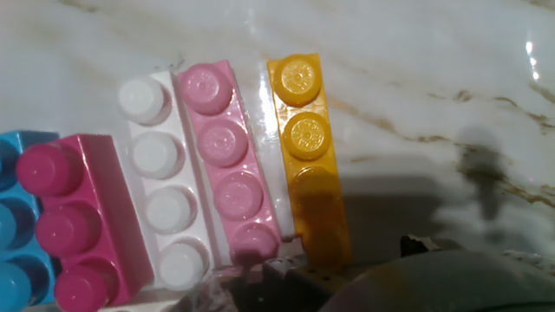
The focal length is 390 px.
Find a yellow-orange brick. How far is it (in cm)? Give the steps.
Position in the image: (310, 156)
Edge pixels: (286, 167), (333, 158)
Apparent size = sqrt((333 - 286)**2 + (167 - 158)**2) = 48 px
Real size ~ 2.8 cm
Distance from the camera = focal length * real size / apparent size = 390 * 2.8 / 48 = 22.8 cm
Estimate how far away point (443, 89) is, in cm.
25.1
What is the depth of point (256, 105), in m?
0.250
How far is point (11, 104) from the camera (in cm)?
24.9
